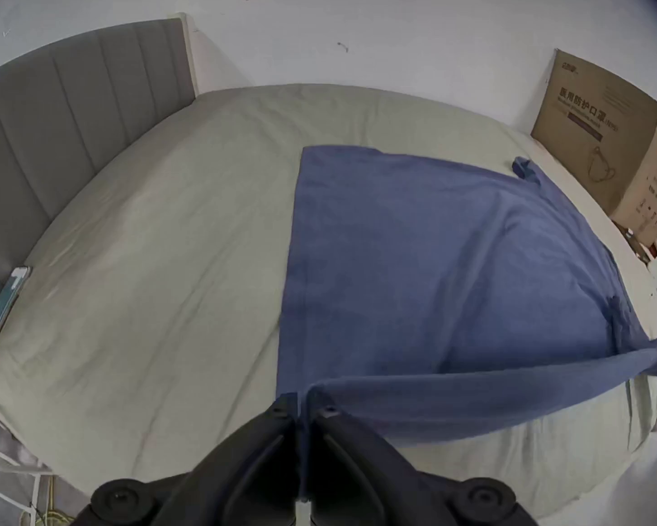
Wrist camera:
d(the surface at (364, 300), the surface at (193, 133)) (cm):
54.3
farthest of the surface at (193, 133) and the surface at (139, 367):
surface at (193, 133)
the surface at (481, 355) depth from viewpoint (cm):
19.7
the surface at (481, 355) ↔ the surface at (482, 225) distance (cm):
20.0
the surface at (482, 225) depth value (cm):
32.3
